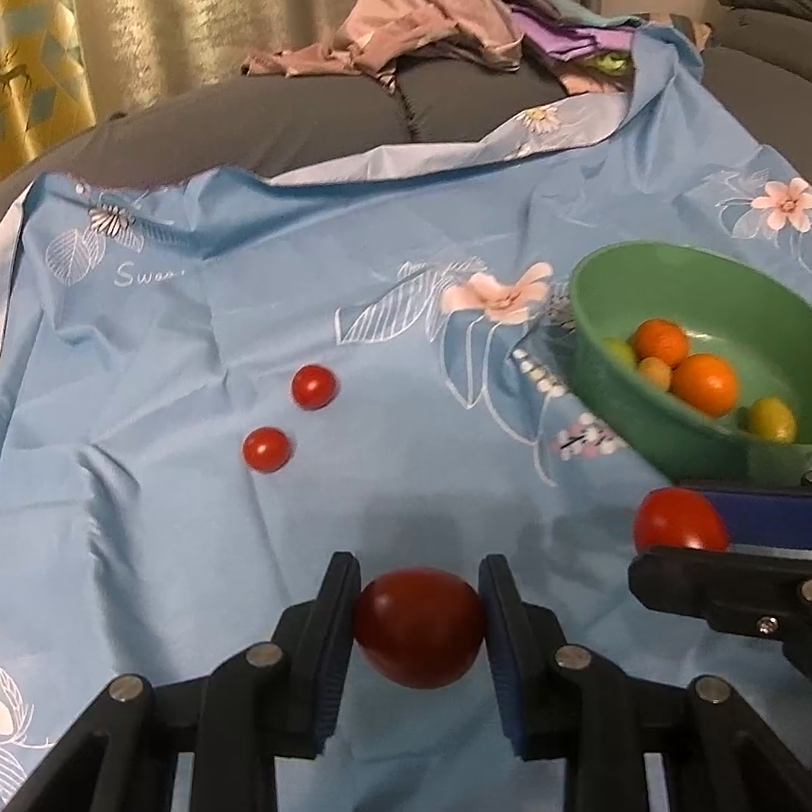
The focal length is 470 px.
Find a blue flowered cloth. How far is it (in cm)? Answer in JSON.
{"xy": [82, 528], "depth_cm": 21.2}
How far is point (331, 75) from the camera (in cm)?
46.0
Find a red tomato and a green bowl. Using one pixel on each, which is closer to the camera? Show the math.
Red tomato: at (417, 620), depth ≈ 9.8 cm
Green bowl: at (739, 314), depth ≈ 29.4 cm
Comparison: 9.8 < 29.4
Closer: red tomato
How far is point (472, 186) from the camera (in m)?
0.530
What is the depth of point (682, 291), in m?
0.307
